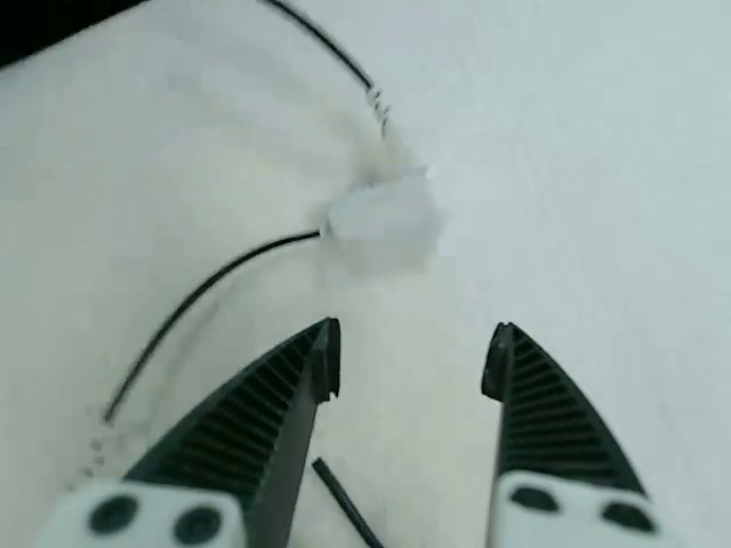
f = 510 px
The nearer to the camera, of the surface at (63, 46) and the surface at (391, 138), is the surface at (391, 138).
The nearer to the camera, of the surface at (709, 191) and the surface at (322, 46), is the surface at (709, 191).
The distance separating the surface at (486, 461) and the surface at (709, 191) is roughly 0.142 m.
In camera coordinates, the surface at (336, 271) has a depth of 0.234 m.
